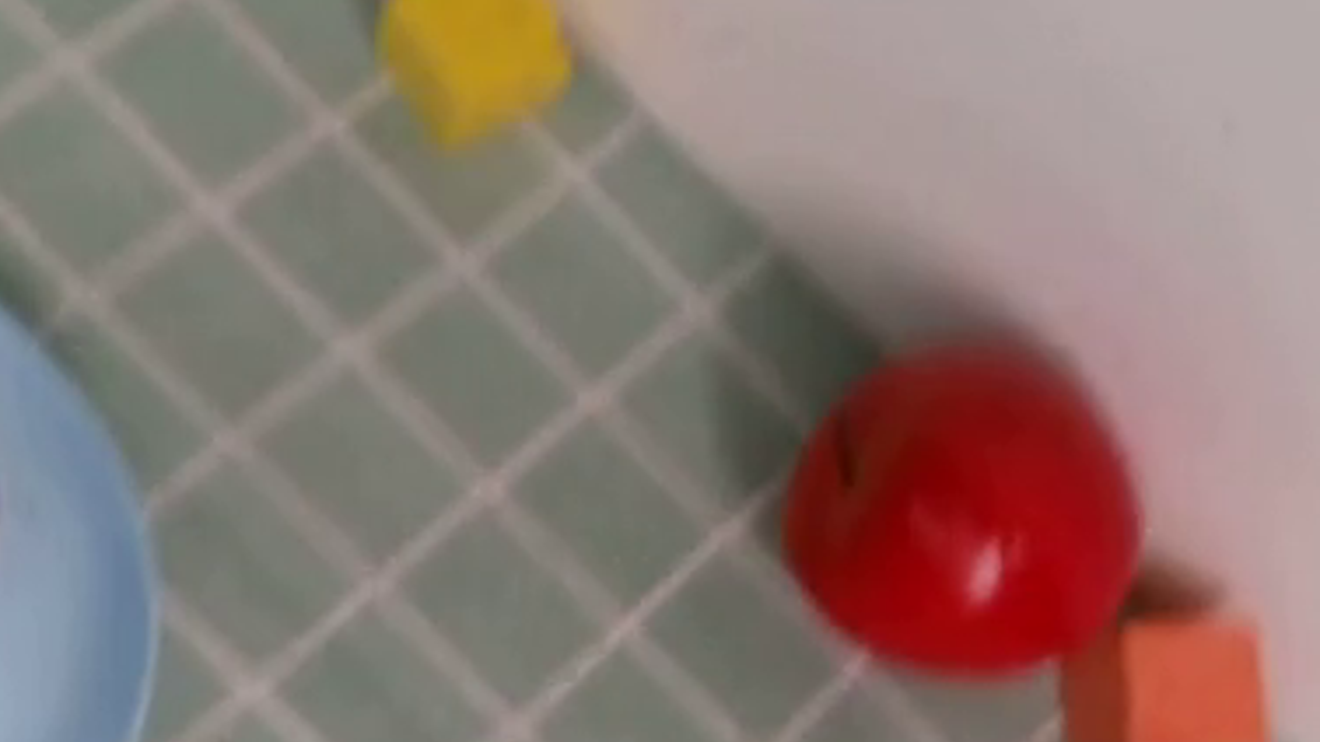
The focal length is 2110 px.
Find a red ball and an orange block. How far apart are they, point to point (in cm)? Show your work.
Red ball: at (964, 530), depth ≈ 48.1 cm
Orange block: at (1164, 694), depth ≈ 52.7 cm
Difference across the image ≈ 7.0 cm
Depth difference = 52.7 - 48.1 = 4.6 cm
Total distance = √(difference across the image² + depth difference²) = √(7.0² + 4.6²) = 8.4 cm
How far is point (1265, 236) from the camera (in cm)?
44.5
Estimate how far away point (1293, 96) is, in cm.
41.2
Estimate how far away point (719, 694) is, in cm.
52.6
